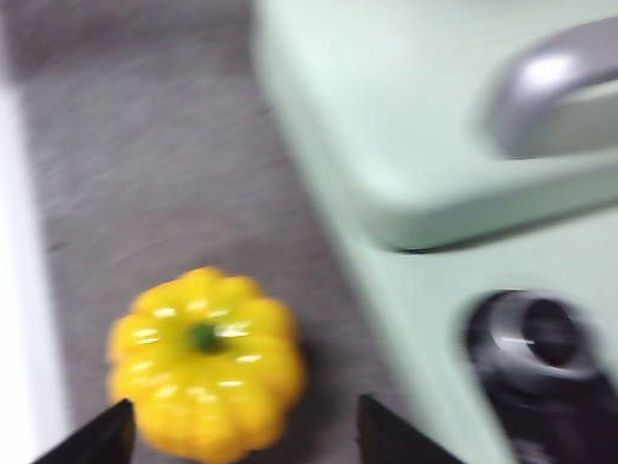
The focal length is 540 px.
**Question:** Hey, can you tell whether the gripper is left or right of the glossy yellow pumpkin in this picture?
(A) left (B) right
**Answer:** B

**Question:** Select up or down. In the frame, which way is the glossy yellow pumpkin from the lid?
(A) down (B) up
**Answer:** A

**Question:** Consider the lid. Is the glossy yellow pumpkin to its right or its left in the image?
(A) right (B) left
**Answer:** B

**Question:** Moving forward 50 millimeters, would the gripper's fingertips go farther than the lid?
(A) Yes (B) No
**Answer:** B

